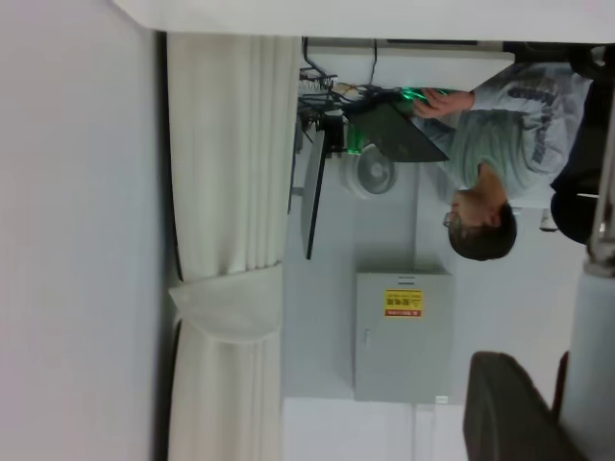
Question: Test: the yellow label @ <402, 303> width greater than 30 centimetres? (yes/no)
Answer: No.

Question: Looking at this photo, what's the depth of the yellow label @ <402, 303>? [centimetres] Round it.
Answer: 360 centimetres or so.

